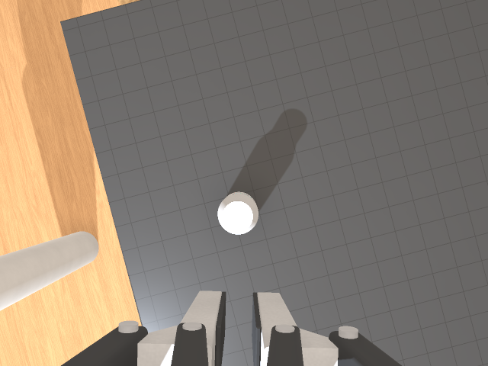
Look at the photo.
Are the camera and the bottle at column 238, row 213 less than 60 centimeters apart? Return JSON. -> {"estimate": true}
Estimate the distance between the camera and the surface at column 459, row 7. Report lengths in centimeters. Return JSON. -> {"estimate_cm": 53.7}
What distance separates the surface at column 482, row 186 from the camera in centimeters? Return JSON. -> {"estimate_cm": 53.8}
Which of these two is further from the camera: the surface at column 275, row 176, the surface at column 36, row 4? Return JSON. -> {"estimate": "surface at column 36, row 4"}
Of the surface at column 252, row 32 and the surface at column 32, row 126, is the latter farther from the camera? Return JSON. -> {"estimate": true}
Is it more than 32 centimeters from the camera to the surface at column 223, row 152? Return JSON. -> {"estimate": true}
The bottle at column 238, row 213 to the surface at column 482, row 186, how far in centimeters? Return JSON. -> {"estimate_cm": 31.2}
